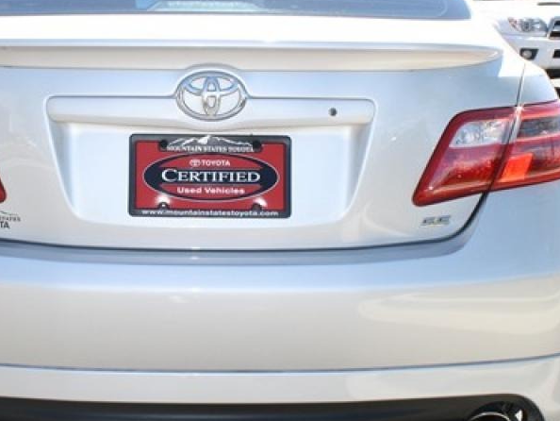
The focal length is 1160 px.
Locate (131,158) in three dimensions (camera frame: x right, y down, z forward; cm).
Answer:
(-35, -12, 269)

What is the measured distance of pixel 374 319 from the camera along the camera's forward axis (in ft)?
8.84

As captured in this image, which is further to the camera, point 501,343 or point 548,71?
point 548,71

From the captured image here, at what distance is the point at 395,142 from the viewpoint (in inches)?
108

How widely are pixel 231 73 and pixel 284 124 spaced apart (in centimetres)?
17

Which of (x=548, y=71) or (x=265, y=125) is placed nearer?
(x=265, y=125)

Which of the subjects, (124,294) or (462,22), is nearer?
(124,294)

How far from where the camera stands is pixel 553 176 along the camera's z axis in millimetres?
2956

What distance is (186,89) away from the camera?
8.81ft

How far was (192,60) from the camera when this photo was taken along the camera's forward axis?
271cm

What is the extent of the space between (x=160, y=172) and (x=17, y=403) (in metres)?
0.64

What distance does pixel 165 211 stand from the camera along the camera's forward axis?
271cm

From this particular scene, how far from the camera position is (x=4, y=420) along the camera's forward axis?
108 inches

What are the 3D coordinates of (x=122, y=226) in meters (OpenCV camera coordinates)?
(-0.37, 0.04, 2.69)

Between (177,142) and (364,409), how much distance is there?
2.51ft

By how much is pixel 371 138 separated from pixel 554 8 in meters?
13.9

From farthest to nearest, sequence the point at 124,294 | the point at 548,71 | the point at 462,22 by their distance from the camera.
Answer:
the point at 548,71 → the point at 462,22 → the point at 124,294

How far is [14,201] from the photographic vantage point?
2.70 m

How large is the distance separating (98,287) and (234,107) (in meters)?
0.52

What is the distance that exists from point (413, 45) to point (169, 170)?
65cm

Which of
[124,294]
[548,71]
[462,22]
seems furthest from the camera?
[548,71]

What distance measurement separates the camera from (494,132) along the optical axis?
2.87m

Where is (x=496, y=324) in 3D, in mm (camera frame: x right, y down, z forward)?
(512, 269, 2799)
